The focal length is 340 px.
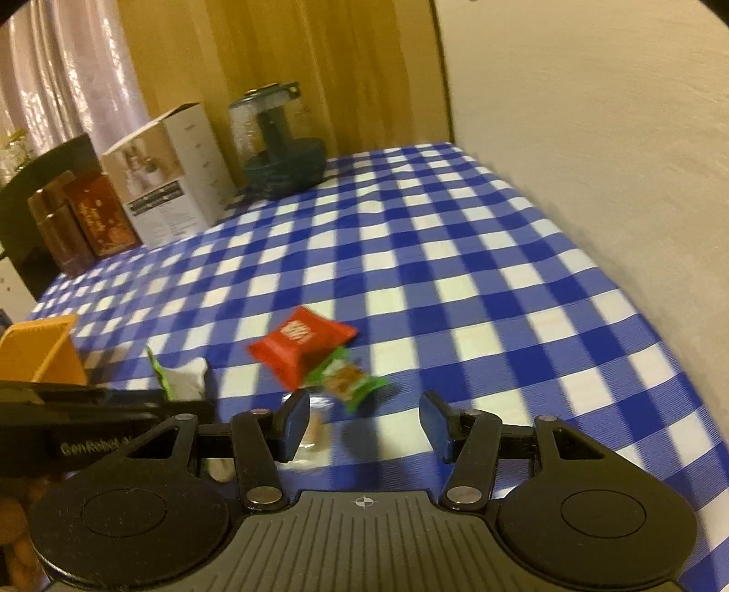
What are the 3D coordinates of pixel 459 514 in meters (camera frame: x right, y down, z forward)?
(0.017, 0.036, 0.052)

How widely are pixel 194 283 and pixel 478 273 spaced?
292 millimetres

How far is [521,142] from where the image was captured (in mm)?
320

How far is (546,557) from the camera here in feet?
0.124

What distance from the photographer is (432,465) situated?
0.159 metres

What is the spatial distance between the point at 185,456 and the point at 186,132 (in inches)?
19.26

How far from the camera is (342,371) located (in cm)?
19.9

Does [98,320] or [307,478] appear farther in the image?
[98,320]

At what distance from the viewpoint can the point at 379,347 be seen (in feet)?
0.742

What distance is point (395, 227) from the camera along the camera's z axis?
0.337 metres

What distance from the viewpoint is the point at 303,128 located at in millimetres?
411

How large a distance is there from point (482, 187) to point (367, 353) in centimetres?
27.3

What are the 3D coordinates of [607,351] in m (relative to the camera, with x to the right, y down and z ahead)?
(0.157, 0.023, 0.178)

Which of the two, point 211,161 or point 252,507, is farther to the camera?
point 211,161

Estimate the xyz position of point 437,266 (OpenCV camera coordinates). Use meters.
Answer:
(0.062, -0.041, 0.277)

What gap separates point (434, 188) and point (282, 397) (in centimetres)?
31.0

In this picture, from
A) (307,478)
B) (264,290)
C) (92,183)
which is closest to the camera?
(307,478)

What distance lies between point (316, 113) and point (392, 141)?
5.45 inches

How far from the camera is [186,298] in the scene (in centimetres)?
32.8

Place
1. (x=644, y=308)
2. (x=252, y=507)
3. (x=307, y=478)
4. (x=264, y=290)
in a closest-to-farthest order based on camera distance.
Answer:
1. (x=252, y=507)
2. (x=307, y=478)
3. (x=644, y=308)
4. (x=264, y=290)

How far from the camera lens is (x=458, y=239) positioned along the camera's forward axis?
301 mm

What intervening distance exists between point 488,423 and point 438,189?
358 millimetres

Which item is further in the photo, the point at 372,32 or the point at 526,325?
the point at 372,32
